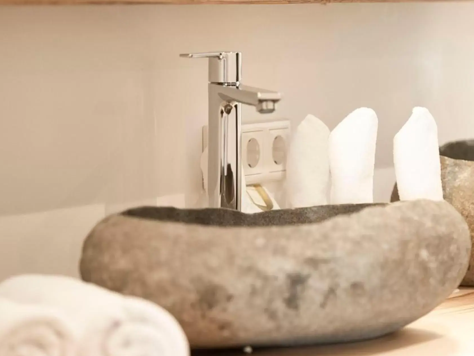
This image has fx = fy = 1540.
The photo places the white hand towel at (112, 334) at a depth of 1.49 meters.
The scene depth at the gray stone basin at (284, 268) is 1.56 meters.
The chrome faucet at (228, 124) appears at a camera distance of 1.83 meters.
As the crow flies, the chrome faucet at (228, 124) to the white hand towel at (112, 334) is 0.40 meters.
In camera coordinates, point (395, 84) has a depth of 2.19 meters.
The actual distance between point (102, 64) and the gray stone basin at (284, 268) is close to 0.41 meters.
